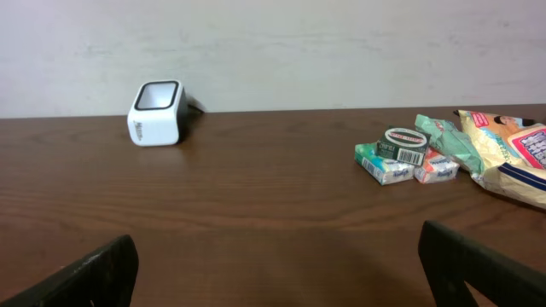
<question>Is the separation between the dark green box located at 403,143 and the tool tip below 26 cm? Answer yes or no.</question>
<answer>No</answer>
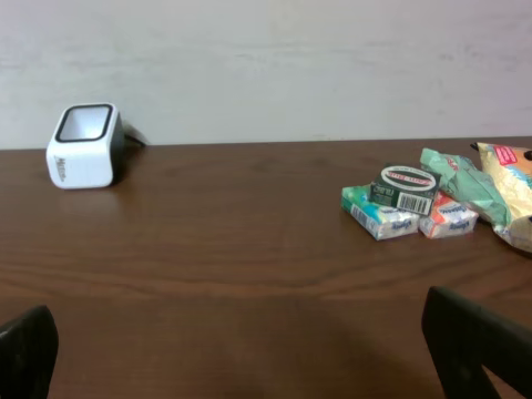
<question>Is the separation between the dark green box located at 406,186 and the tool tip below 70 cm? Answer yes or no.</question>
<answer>Yes</answer>
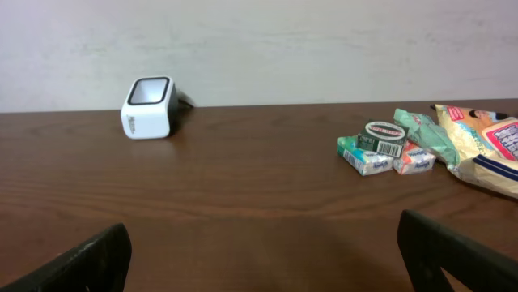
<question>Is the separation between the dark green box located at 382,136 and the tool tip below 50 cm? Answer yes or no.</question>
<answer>Yes</answer>
